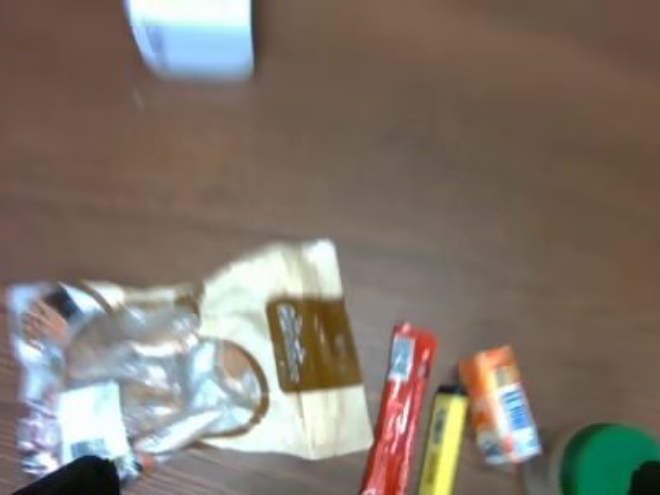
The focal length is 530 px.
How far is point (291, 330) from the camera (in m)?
0.371
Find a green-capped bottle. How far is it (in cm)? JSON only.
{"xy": [610, 466], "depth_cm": 31.4}
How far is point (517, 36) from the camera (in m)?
0.490
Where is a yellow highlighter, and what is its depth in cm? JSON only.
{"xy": [435, 474], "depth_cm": 36.0}
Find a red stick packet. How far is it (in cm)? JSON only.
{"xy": [392, 433], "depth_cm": 37.3}
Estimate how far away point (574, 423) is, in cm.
40.1
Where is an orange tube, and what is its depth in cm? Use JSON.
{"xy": [499, 405], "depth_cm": 34.8}
